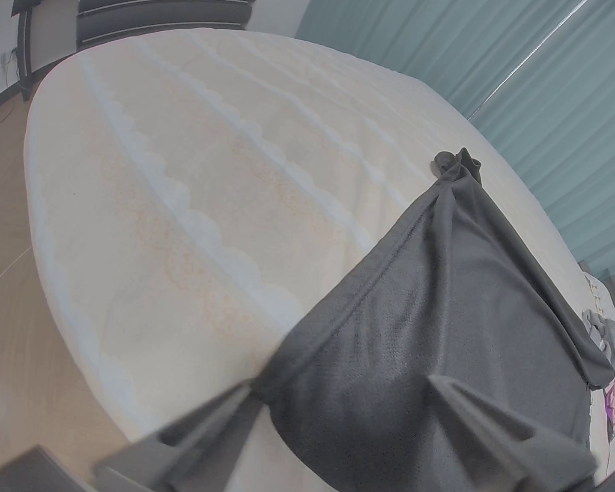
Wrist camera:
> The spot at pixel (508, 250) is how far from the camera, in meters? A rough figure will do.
0.22 m
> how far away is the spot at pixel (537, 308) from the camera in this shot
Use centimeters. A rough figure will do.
18 cm
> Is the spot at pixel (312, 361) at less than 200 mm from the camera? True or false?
True
